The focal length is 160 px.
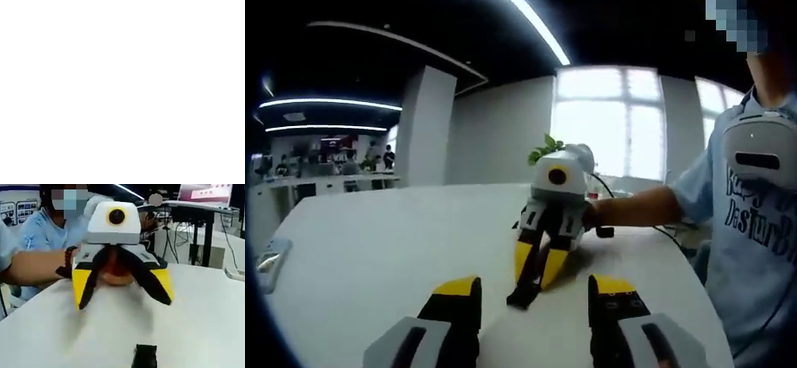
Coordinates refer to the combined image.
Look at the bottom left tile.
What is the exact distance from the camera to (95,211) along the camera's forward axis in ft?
0.744

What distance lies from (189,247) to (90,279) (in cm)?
167.0

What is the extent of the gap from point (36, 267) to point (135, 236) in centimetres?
24.5

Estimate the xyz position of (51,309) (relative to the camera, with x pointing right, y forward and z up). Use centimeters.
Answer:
(-11.3, 23.6, -4.8)

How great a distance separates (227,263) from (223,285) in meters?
1.596

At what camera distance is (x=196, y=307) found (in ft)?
0.712

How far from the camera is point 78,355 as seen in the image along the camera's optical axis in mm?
146

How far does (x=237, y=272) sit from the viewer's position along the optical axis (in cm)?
33.7

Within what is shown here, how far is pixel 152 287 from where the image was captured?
0.187m

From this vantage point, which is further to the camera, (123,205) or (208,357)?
(123,205)

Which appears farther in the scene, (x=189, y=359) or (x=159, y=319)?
(x=159, y=319)

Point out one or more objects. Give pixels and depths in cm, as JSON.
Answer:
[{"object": "black buckle", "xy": [144, 360], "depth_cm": 12.6}]

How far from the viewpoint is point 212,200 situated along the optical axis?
50.9 centimetres

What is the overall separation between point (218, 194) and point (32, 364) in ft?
2.217

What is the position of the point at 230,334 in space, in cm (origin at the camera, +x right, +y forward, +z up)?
(12.7, 15.4, -6.6)

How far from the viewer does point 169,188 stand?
15.969 feet

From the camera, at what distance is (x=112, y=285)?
30.6 centimetres

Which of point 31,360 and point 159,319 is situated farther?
point 159,319
